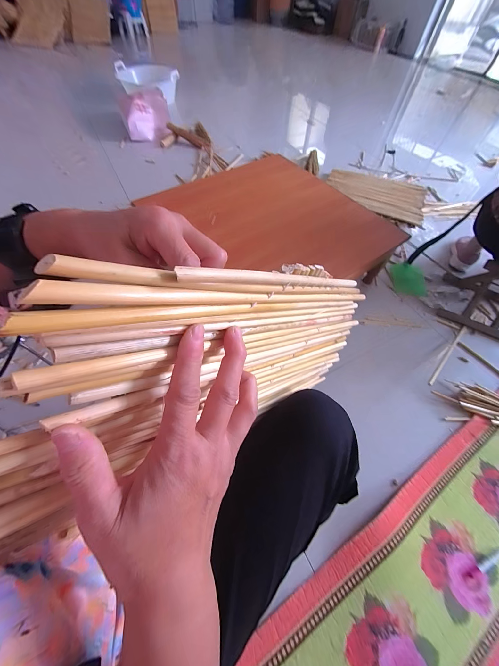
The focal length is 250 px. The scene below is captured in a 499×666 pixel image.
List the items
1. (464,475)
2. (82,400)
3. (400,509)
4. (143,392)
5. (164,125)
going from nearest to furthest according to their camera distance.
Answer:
(82,400) < (143,392) < (400,509) < (464,475) < (164,125)

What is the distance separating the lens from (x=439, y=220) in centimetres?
126.7

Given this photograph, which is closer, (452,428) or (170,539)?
(170,539)

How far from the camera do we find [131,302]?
0.117 metres

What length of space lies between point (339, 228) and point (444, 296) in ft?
1.719

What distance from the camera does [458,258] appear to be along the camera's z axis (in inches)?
42.71

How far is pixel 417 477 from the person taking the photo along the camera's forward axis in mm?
634

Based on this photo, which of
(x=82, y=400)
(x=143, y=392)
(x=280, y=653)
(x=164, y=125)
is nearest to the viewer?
(x=82, y=400)

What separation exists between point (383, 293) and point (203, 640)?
41.83 inches

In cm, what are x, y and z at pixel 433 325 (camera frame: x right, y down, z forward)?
(67.4, -2.6, 90.7)

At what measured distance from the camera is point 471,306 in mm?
939

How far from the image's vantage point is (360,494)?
0.616m

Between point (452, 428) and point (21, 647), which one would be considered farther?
point (452, 428)

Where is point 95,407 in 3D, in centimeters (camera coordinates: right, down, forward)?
(-8.9, 4.3, 14.3)

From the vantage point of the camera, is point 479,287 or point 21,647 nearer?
point 21,647

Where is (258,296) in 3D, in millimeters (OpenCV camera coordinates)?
(7, -27, 181)

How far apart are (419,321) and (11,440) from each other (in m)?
1.094

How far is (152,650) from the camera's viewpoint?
0.428 feet

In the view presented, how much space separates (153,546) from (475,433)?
2.960ft

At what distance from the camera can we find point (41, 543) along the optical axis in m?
0.208

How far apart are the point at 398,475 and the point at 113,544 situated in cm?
73.0

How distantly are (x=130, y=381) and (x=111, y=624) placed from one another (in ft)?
0.726

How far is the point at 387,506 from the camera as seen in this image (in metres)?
0.584
